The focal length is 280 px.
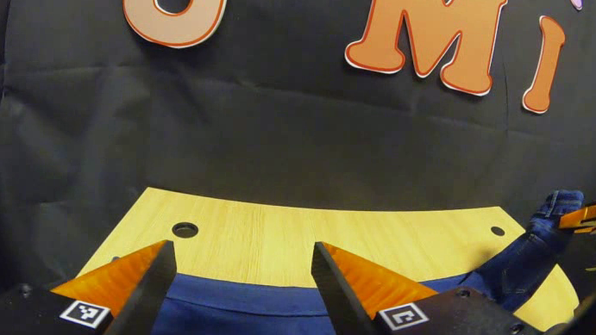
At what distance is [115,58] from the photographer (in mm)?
348

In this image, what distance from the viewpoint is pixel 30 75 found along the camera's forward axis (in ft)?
0.99

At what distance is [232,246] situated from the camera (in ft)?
1.57

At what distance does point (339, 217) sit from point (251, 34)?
479mm

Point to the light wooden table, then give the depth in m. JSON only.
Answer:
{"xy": [298, 219], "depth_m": 0.603}

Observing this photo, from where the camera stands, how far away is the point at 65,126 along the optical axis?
0.40 meters

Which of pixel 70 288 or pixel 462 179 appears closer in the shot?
pixel 70 288

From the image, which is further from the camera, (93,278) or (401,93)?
(401,93)

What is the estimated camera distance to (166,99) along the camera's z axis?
425mm

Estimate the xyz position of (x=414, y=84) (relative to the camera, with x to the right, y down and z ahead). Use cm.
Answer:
(21.4, -15.6, 44.3)

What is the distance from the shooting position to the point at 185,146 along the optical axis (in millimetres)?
492

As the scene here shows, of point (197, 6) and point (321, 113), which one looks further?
point (321, 113)

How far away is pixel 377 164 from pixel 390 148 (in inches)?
2.00

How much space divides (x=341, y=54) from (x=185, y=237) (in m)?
0.45

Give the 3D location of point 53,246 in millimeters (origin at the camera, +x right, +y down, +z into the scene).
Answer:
(-573, 259, 456)

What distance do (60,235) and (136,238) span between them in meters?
0.28

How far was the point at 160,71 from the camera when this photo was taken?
381 mm

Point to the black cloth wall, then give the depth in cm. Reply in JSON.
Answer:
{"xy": [255, 124], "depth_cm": 47.7}

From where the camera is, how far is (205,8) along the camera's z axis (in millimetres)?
311
